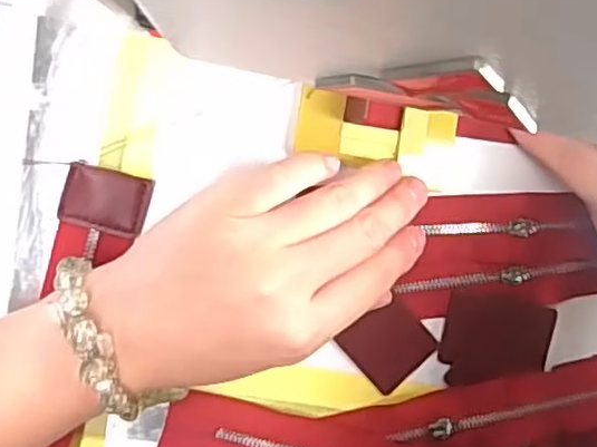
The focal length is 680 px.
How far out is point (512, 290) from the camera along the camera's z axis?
32.3cm

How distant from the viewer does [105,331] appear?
26.6 centimetres

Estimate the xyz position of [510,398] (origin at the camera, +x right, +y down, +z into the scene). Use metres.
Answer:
(0.100, 0.081, 0.330)

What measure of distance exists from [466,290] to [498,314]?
0.064 feet

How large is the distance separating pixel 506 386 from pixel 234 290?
0.154 meters

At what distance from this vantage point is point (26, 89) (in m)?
0.298

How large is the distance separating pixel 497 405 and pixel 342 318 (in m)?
0.115

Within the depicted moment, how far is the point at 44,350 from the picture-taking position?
0.271 meters

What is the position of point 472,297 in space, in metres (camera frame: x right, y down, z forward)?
(0.082, 0.033, 0.323)

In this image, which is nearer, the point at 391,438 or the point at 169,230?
the point at 169,230

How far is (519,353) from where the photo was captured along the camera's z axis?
0.330 metres

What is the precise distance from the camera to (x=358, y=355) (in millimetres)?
324

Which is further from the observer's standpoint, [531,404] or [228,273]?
[531,404]

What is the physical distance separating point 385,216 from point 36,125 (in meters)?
0.157

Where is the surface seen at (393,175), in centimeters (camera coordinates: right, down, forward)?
(4.1, -2.1, 28.8)

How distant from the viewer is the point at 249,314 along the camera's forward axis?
0.248m

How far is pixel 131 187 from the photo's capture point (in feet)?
1.009

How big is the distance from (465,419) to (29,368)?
0.188m

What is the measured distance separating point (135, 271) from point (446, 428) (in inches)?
6.29

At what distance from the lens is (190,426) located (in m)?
0.326
